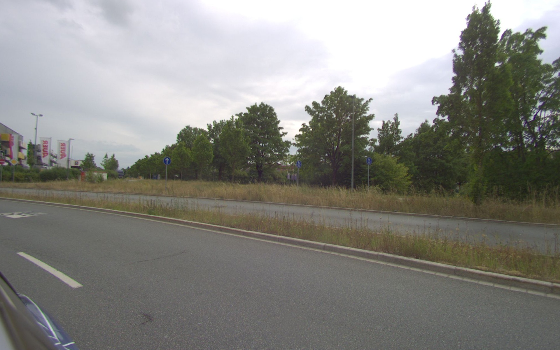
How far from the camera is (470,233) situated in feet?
25.8

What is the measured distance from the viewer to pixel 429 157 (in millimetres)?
43816

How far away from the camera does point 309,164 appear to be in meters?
32.3

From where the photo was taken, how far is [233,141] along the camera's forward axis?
3097 cm

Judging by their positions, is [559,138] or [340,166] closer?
[559,138]

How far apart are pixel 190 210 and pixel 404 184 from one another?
19.8 metres

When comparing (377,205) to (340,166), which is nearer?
(377,205)

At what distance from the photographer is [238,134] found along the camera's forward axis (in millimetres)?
30914

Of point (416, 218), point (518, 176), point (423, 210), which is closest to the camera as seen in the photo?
point (416, 218)

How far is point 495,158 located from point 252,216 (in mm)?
74152

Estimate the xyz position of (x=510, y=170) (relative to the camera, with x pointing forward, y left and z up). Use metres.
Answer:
(15.12, -12.22, 0.18)

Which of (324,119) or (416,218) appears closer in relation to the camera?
(416,218)

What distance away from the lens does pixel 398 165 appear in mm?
25045

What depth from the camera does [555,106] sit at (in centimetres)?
1287

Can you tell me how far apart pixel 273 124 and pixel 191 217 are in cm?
3201

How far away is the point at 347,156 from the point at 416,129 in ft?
86.9

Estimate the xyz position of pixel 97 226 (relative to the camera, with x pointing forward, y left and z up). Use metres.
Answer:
(8.45, 5.16, -1.47)

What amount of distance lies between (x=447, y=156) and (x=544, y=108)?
96.8ft

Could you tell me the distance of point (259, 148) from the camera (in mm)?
36324

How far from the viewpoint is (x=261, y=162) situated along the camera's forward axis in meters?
36.4

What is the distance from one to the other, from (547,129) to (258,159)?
90.3 feet

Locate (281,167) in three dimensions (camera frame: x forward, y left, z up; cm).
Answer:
(3993, -86, 90)

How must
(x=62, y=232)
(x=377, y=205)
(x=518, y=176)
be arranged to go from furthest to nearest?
(x=518, y=176) > (x=377, y=205) > (x=62, y=232)
